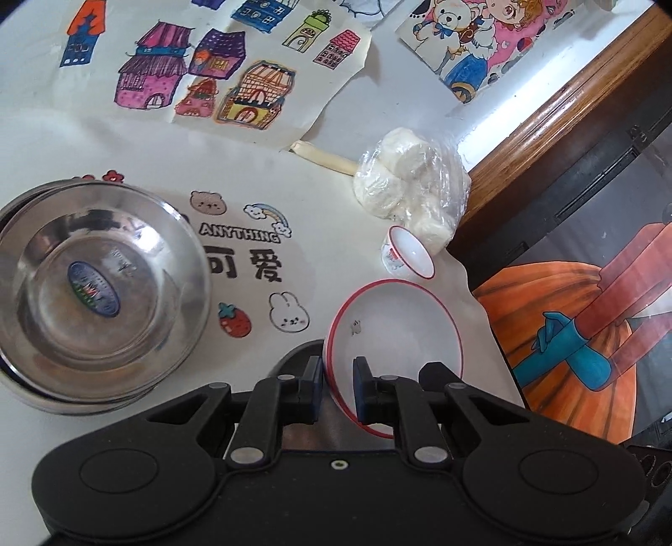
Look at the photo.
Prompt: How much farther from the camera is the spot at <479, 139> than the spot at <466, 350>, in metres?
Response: 0.125 m

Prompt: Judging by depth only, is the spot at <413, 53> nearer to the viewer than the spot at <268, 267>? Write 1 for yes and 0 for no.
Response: 0

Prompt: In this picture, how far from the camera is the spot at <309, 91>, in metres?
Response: 0.365 m

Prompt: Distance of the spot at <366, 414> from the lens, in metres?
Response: 0.099 m

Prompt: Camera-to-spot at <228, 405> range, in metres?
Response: 0.086 m

